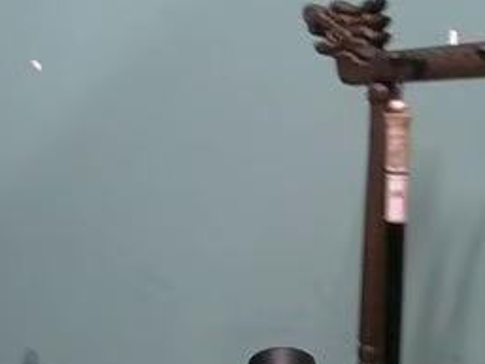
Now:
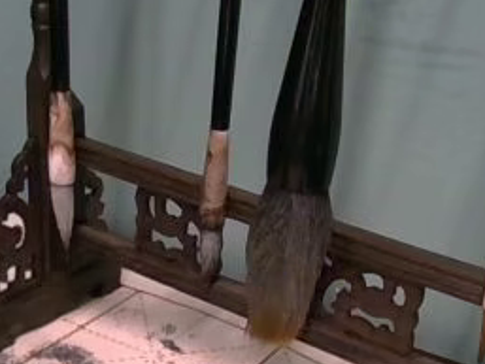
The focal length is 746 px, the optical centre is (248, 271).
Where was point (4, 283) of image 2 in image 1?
out of view
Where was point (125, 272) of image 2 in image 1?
out of view
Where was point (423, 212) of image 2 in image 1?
out of view
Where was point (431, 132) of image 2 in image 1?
out of view
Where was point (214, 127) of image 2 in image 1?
out of view
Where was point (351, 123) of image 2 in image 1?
out of view
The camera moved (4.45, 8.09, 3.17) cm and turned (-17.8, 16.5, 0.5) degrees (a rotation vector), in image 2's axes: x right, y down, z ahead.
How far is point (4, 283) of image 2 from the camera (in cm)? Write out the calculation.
Match in image 1: out of view, so can't triangulate
Depth by eye ≈ 37.6 cm
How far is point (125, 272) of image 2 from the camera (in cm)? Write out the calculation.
Match in image 1: out of view, so can't triangulate
Depth by eye ≈ 46.1 cm
